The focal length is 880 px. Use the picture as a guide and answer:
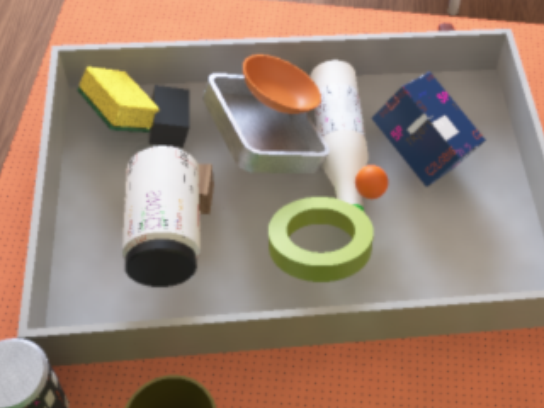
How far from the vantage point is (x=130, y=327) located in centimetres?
91.9

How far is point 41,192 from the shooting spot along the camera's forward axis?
1.011 m

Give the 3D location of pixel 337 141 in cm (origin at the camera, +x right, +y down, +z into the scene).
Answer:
(8.0, -7.5, 106.5)

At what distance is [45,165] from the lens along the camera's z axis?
1032 millimetres

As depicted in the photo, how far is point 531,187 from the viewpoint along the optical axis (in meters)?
1.090

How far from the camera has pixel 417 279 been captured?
1026 millimetres

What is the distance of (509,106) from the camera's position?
1.158 metres

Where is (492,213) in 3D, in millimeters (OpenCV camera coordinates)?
(273, 12, 1075)

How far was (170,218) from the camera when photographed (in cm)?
92.7

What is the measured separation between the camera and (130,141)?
1140 mm

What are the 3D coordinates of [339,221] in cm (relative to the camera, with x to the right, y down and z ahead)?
(7.7, 2.0, 100.5)

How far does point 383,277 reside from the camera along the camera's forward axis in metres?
1.027
